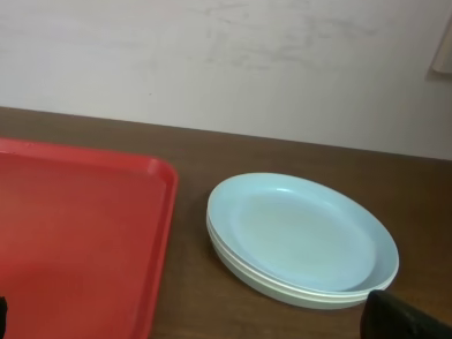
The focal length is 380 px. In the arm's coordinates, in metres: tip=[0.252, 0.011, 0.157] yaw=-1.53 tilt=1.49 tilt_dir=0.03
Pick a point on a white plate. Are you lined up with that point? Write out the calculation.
White plate: at (295, 230)
Spot straight below the gripper: below the image
Error right in the image ~ 0.138 m
Error up in the image ~ 0.259 m
Image right, in the arm's axes = (cos(yaw), sin(yaw)) = (cos(-1.53), sin(-1.53)) = (0.041, -0.999)
Image up, in the arm's axes = (-sin(yaw), cos(yaw)) = (0.999, 0.041)
Move = error right * image right + error up * image up = 0.138 * (0.041, -0.999) + 0.259 * (0.999, 0.041) = (0.264, -0.127) m
New position = tip + move = (0.252, 0.011) + (0.264, -0.127) = (0.516, -0.116) m
Length of the move = sqrt(0.264**2 + (-0.127)**2) = 0.293 m
Lined up (within 0.02 m)? 0.293 >= 0.02, so no
